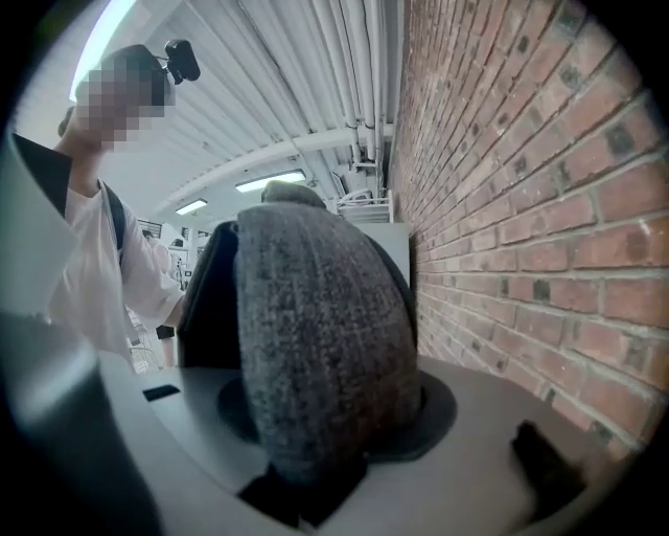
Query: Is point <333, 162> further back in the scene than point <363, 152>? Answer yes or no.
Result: Yes.
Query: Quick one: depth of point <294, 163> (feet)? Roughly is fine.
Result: 7
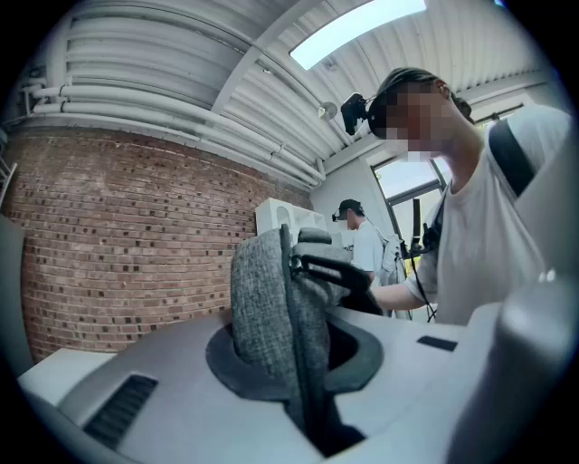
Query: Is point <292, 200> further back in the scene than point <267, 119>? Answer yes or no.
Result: Yes.
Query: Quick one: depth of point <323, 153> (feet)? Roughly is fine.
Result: 7
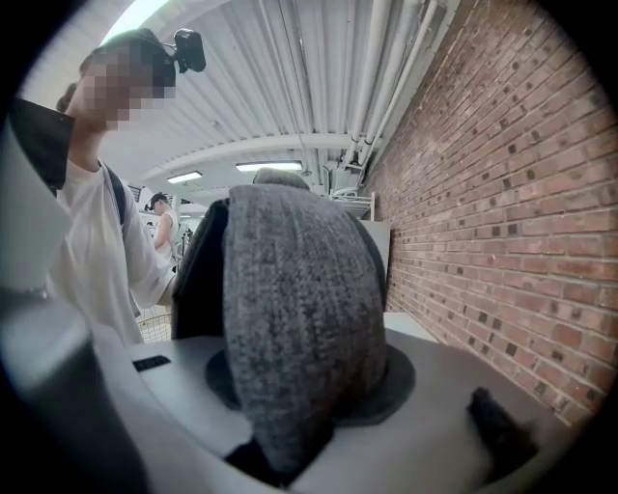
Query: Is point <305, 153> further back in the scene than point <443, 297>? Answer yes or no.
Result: Yes.
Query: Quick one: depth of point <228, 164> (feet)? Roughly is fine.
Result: 8
